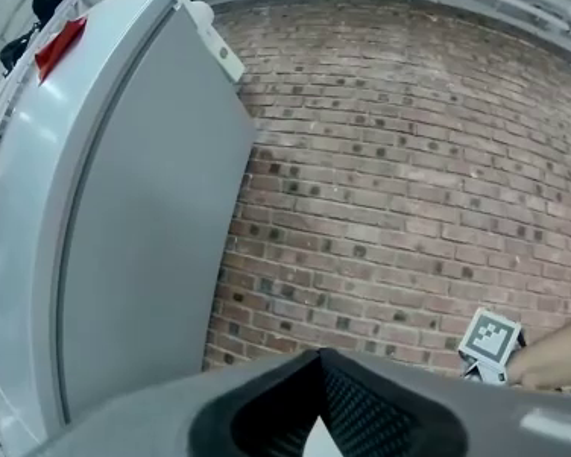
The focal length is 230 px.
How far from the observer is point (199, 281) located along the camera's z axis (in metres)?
0.651

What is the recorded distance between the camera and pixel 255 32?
3.318 feet

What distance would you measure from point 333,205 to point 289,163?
228mm

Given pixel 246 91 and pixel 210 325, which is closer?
pixel 210 325

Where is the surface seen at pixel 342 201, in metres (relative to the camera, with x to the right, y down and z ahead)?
(0.188, -0.093, 0.743)

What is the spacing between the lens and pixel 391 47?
793mm

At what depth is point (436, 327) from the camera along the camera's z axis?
1.928 feet

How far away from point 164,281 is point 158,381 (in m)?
0.276

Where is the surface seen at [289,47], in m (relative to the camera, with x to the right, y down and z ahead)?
(-0.007, -0.846, 0.929)

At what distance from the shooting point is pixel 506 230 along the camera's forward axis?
22.17 inches

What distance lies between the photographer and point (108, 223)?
1.163ft

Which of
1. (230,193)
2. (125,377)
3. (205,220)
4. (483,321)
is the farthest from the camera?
(230,193)

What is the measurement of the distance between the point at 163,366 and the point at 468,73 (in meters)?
1.497

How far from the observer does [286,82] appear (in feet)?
2.921

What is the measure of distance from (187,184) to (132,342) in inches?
14.71

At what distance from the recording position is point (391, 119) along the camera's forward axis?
29.18 inches

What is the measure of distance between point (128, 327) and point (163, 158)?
0.350 meters

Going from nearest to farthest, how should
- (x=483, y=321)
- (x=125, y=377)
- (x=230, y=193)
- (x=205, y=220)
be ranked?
(x=483, y=321), (x=125, y=377), (x=205, y=220), (x=230, y=193)

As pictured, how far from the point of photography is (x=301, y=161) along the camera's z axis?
2.650 ft

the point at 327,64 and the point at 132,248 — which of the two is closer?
the point at 132,248

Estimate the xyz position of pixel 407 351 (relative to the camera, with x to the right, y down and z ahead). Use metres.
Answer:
(0.379, 0.393, 0.601)

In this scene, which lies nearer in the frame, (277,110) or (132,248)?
(132,248)

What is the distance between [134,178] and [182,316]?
1.275 ft
